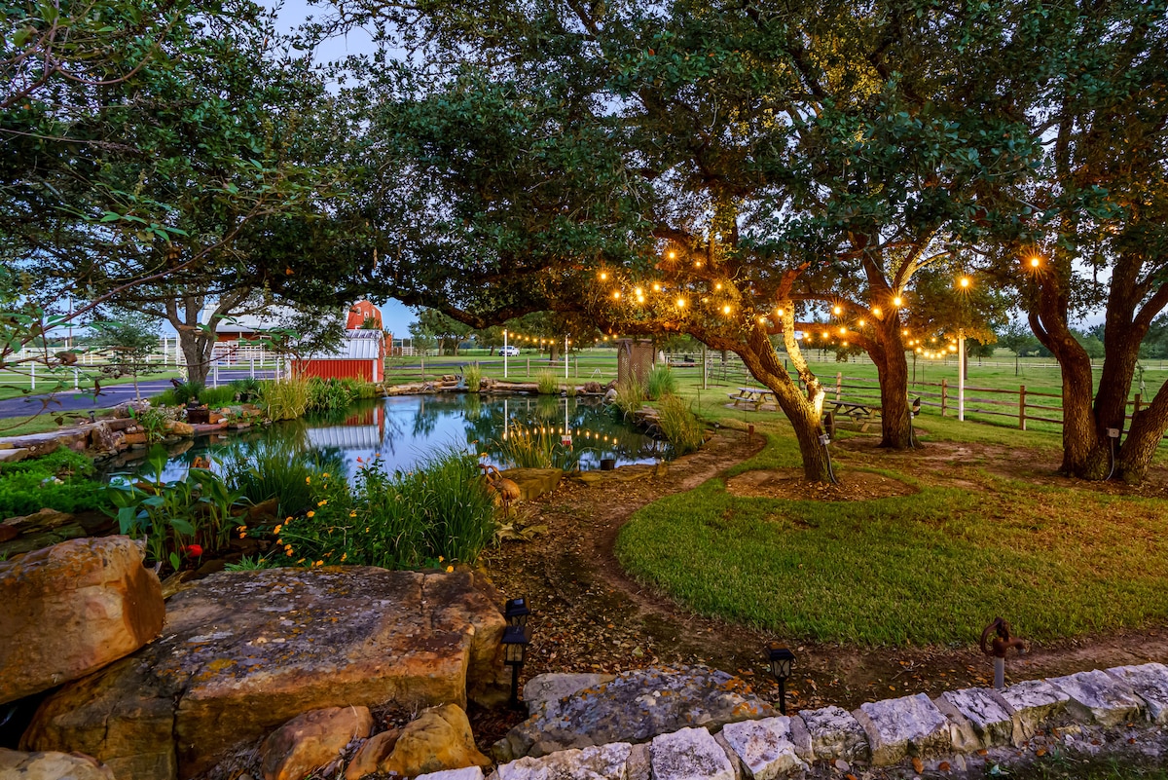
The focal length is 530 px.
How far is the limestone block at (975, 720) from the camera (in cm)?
218.8
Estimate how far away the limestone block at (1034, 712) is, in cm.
226.4
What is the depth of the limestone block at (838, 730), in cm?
209.8
